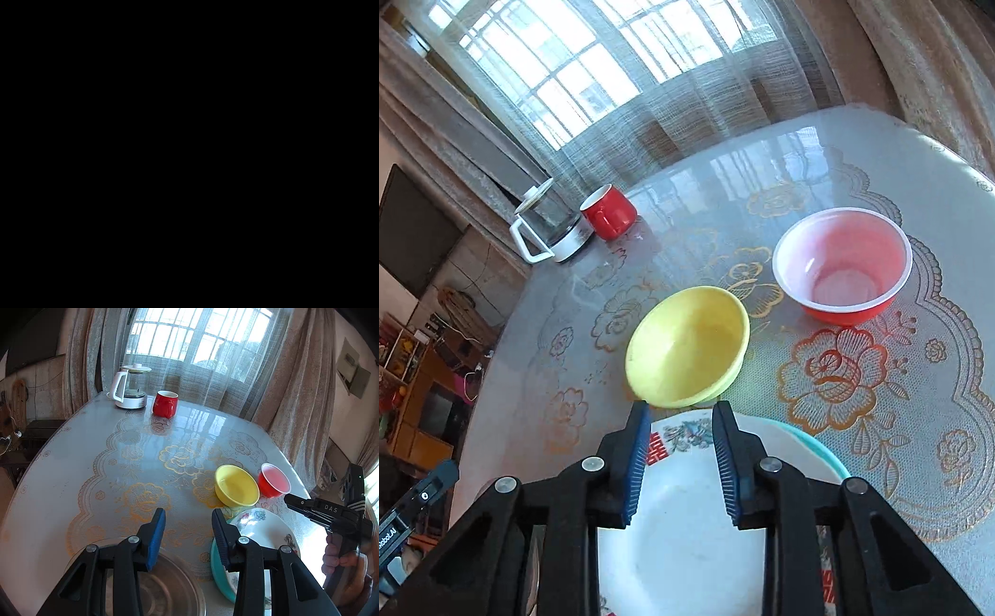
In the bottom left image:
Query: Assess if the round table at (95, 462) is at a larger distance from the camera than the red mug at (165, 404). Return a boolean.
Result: False
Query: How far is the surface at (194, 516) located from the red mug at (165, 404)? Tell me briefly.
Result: Just about 392 mm.
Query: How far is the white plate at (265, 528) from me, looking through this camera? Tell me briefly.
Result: Looks like 258 mm.
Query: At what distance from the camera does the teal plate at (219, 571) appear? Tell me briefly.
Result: Estimated at 186 mm.
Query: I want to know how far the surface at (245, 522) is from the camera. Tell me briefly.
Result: I'd say 241 mm.
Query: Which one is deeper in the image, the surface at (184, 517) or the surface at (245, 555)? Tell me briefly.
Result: the surface at (184, 517)
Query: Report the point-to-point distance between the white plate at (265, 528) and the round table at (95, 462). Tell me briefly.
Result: Close to 404 mm.
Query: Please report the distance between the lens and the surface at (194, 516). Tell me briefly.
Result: Maybe 274 mm.
